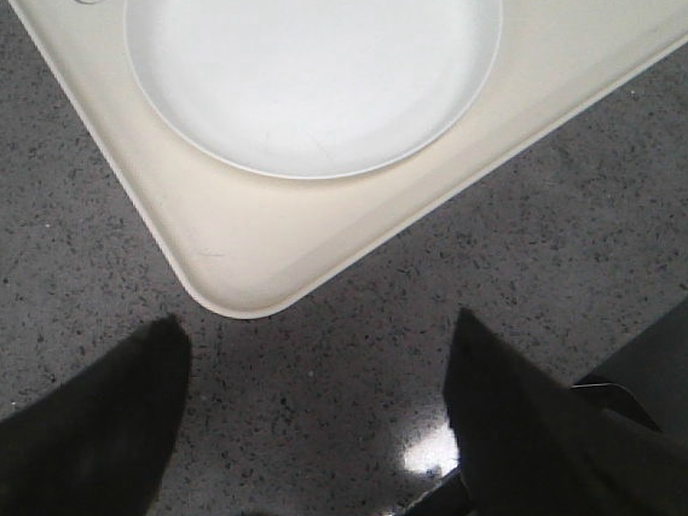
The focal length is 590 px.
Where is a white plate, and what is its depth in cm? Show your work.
Pixel: (294, 71)
Edge pixels: (134, 72), (487, 72)
Span in the image = 487 - 134 = 353 px
Physical span ≈ 17.3 cm
Depth = focal length · physical span / span in the image = 590 · 17.3 / 353 = 28.9 cm
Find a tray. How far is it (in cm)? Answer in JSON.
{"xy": [250, 241], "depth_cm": 27.8}
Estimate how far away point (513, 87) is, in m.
0.30
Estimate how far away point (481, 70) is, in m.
0.29
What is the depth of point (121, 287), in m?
0.27
